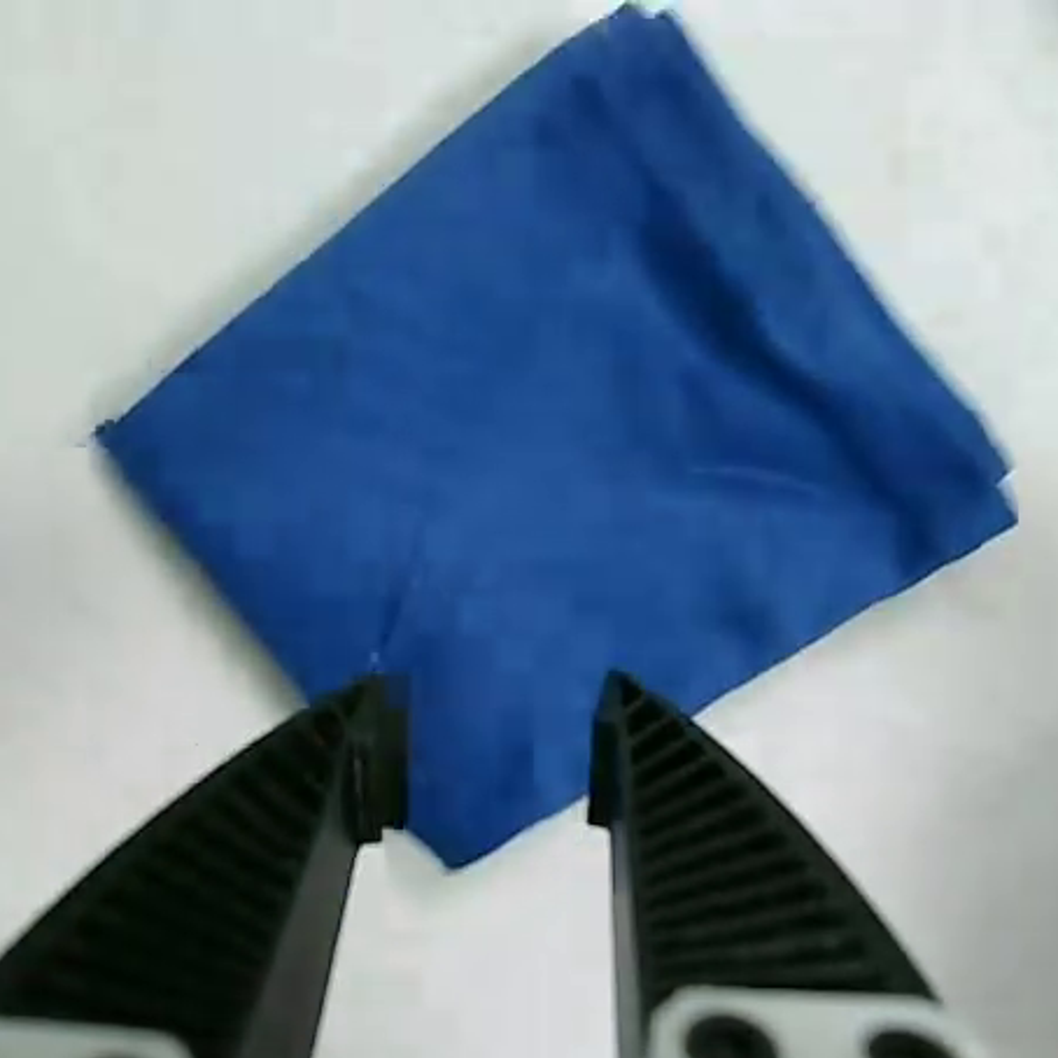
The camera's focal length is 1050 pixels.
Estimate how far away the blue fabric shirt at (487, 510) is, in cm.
25.6
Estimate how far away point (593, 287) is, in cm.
26.1
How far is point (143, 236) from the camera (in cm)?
27.0
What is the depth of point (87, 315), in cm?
27.2
